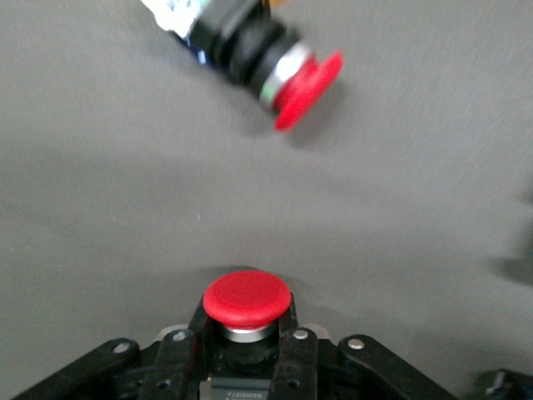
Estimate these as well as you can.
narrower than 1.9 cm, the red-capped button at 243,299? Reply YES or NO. NO
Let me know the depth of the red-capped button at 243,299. Roughly 13.2 cm
